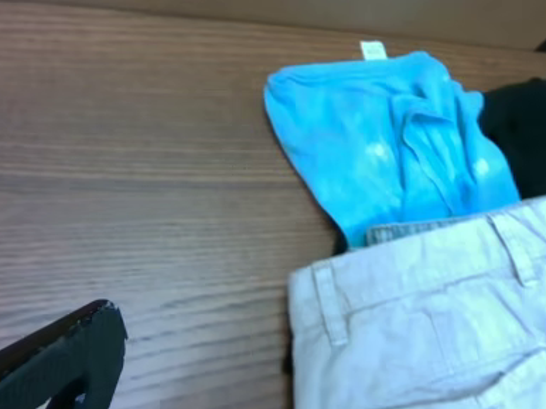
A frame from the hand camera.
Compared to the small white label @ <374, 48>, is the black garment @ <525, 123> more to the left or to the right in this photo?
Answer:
right
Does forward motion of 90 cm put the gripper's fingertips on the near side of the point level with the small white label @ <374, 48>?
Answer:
No.
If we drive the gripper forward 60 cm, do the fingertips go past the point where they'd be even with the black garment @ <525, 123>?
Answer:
Yes.
